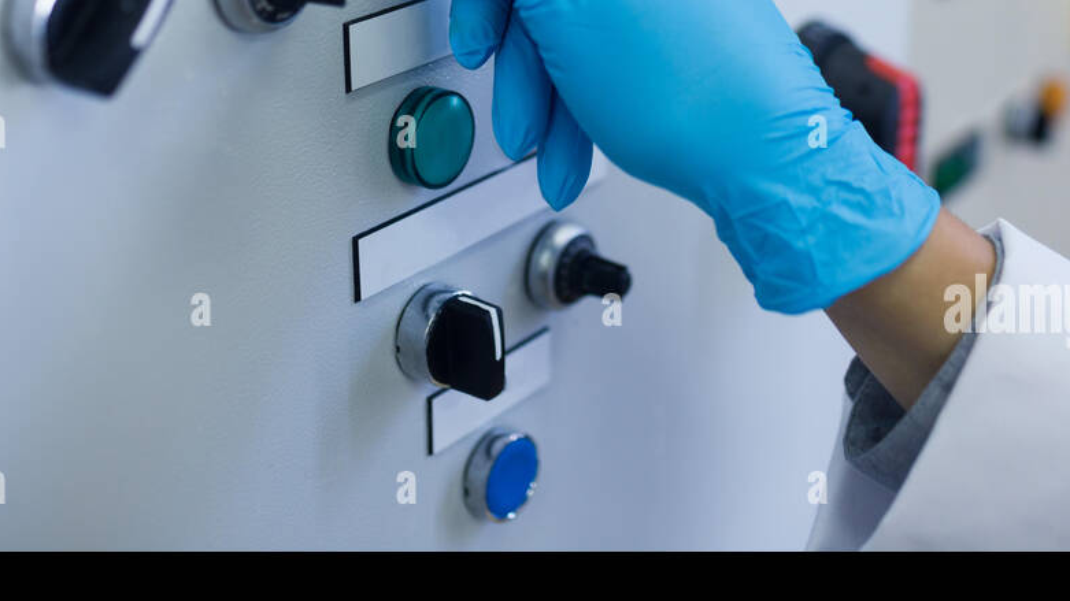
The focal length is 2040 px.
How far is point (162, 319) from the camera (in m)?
0.557
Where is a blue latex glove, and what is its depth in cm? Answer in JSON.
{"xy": [672, 75], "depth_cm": 61.0}
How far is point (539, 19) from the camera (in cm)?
60.7
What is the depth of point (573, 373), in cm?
69.6
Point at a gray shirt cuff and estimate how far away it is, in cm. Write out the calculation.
Position in the image: (891, 420)
Opposite edges: (858, 470), (1003, 243)
Span in the image = sqrt((1003 - 858)^2 + (470 - 243)^2) = 269 px
Actual span: about 8.9 cm
Distance = focal length * actual span / span in the image = 2040 * 8.9 / 269 = 67.5 cm
